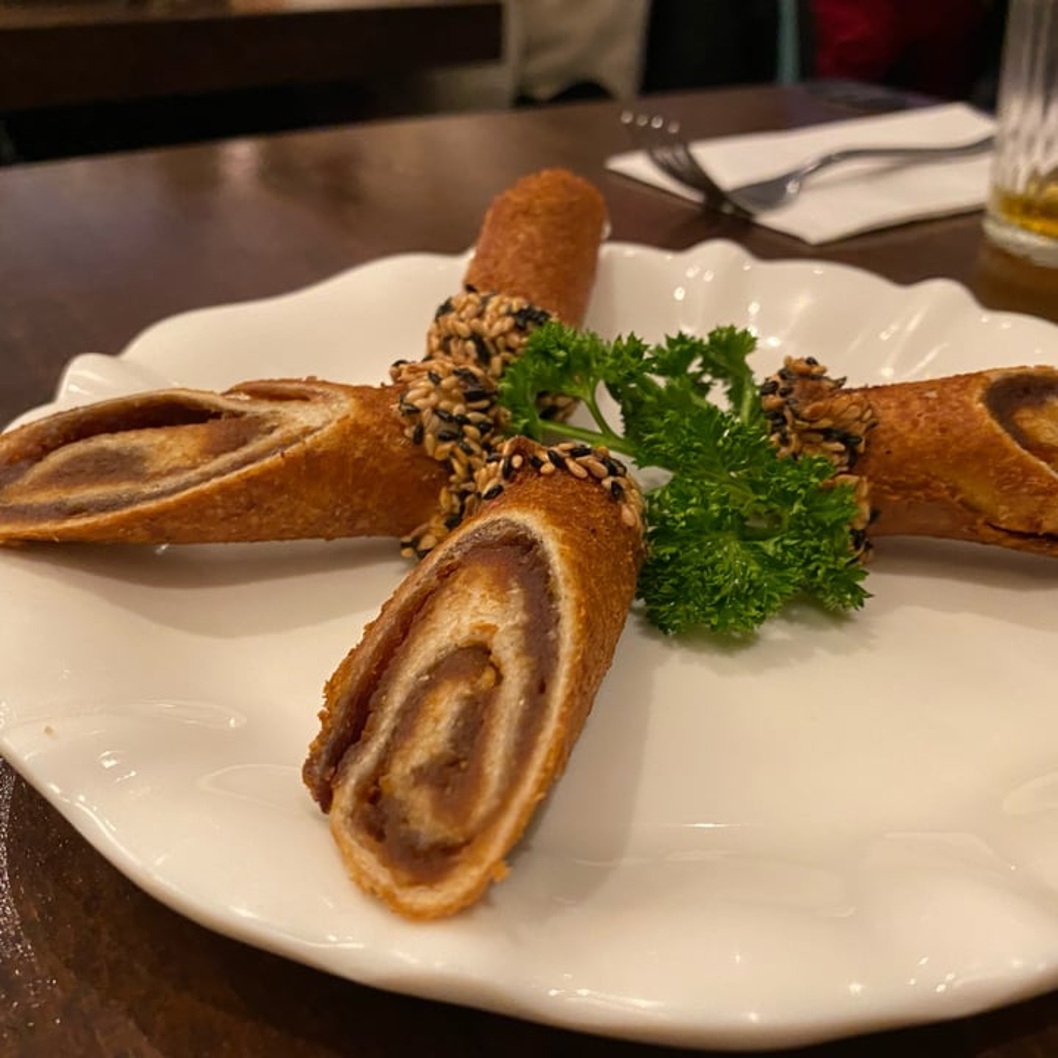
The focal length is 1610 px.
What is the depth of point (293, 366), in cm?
43.7
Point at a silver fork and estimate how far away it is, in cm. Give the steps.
Pixel: (769, 188)
Endpoints: (648, 156), (989, 147)
Apparent size = √((989 − 648)² + (156 − 147)²) = 341 px
Real size ≈ 12.6 cm
Distance from the camera = focal length × real size ÷ apparent size = 1610 × 12.6 ÷ 341 = 59.5 cm
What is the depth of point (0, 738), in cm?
28.4
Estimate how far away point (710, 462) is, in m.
0.355
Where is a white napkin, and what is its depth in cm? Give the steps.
Pixel: (847, 180)
Endpoints: (609, 168), (991, 165)
Apparent size = √((991 − 609)² + (168 − 165)²) = 382 px
Real size ≈ 14.5 cm
Distance from the camera = focal length × real size ÷ apparent size = 1610 × 14.5 ÷ 382 = 61.1 cm
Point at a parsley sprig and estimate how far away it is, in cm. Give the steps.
Pixel: (711, 469)
Endpoints: (553, 322), (826, 607)
Apparent size = √((826 − 553)² + (607 − 322)²) = 395 px
Real size ≈ 8.7 cm
Distance from the camera = focal length × real size ÷ apparent size = 1610 × 8.7 ÷ 395 = 35.5 cm
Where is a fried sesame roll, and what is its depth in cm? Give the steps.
Pixel: (479, 681)
Endpoints: (369, 892), (594, 451)
Apparent size = √((594 − 369)² + (892 − 451)²) = 495 px
Real size ≈ 8.9 cm
Distance from the camera = focal length × real size ÷ apparent size = 1610 × 8.9 ÷ 495 = 28.9 cm
